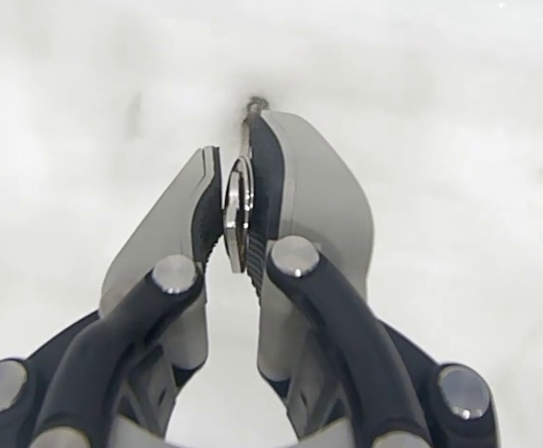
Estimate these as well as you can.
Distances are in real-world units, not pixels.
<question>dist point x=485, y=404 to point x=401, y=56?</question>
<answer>~11 centimetres</answer>
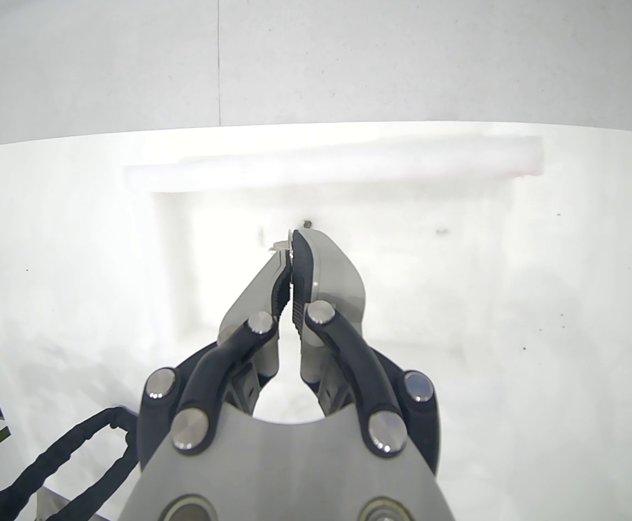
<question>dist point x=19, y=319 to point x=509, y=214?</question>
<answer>~54 centimetres</answer>
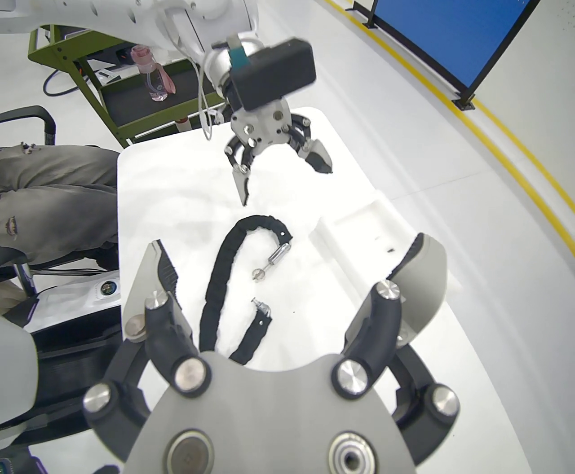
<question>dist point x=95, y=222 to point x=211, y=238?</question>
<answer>~41 centimetres</answer>
